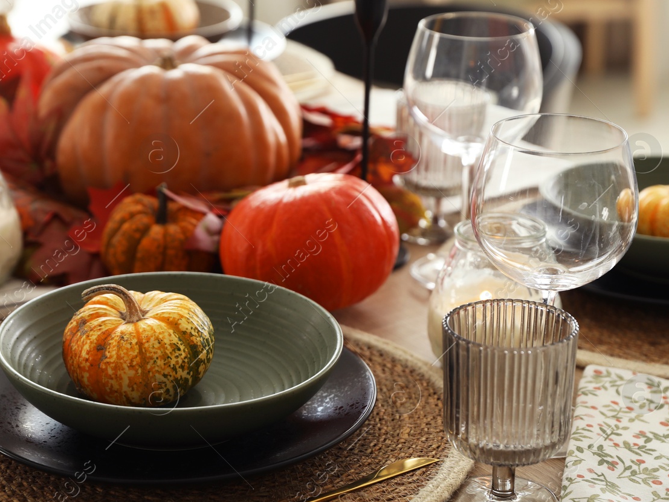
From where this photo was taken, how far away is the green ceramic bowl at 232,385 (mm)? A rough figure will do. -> Looking through the camera, the green ceramic bowl at 232,385 is about 976 millimeters away.
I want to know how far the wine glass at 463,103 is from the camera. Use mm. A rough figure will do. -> In this image, the depth of the wine glass at 463,103 is roughly 1153 millimeters.
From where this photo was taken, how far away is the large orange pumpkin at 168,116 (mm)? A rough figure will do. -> Seen from the camera, the large orange pumpkin at 168,116 lies at a depth of 1252 millimeters.
